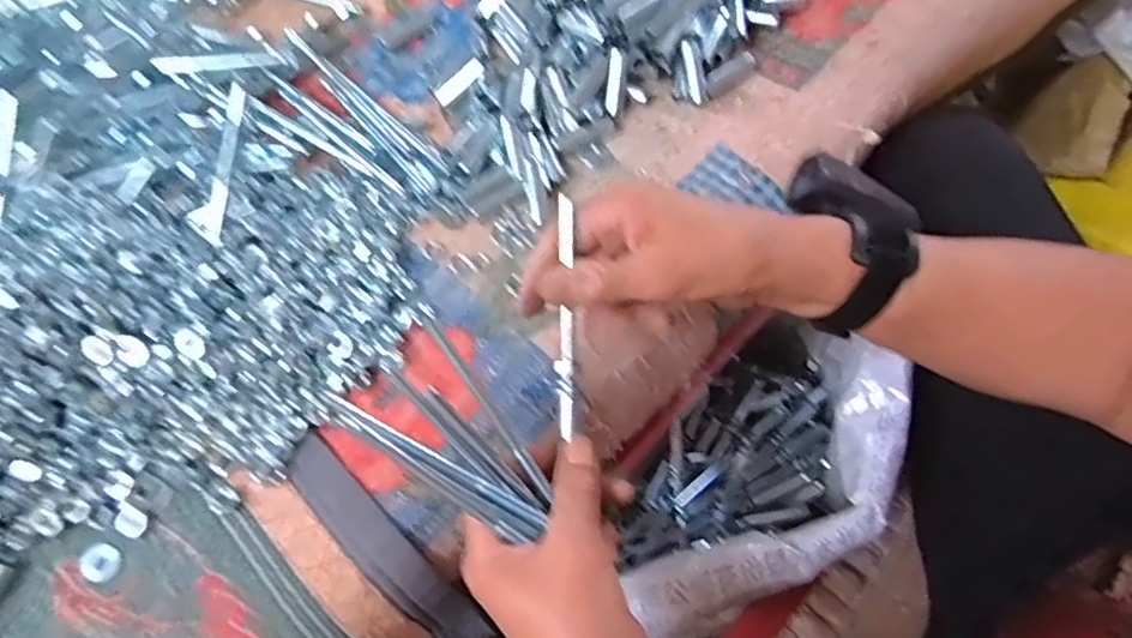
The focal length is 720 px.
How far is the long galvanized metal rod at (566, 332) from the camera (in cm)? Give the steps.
Edge pixels: (565, 194), (565, 441)
Actual size ≈ 12.3 cm
Apparent size = 441 - 194 = 247 px
Distance = focal length * actual size / apparent size = 720 * 12.3 / 247 = 35.9 cm
